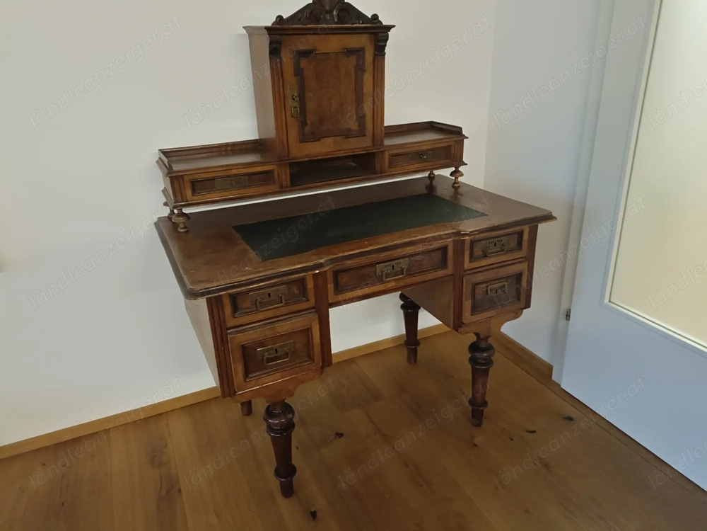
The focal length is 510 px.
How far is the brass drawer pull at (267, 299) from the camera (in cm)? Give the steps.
Opposite edges: (253, 301), (287, 293)
Real span ≈ 8.8 cm
Apparent span = √((287 - 253)² + (301 - 293)²) = 35 px
Distance from the camera = focal length × real span / apparent span = 510 × 8.8 / 35 = 128.2 cm
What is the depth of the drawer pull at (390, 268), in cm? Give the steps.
Opposite edges: (375, 273), (409, 264)
Real span ≈ 9.6 cm
Apparent span = √((409 - 375)² + (273 - 264)²) = 35 px
Distance from the camera = focal length × real span / apparent span = 510 × 9.6 / 35 = 139.9 cm
